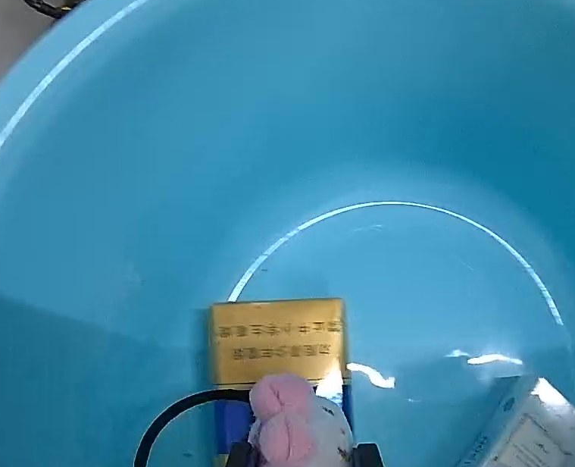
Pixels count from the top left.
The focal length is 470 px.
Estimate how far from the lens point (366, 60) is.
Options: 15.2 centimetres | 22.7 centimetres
15.2 centimetres
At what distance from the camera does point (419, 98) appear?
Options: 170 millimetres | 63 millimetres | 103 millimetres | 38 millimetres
170 millimetres
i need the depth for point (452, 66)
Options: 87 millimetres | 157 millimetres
157 millimetres
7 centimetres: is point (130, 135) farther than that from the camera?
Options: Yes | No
Yes
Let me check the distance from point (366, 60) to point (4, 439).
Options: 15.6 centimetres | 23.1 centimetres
15.6 centimetres
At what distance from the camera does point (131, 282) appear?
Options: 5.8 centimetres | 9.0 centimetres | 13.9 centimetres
13.9 centimetres
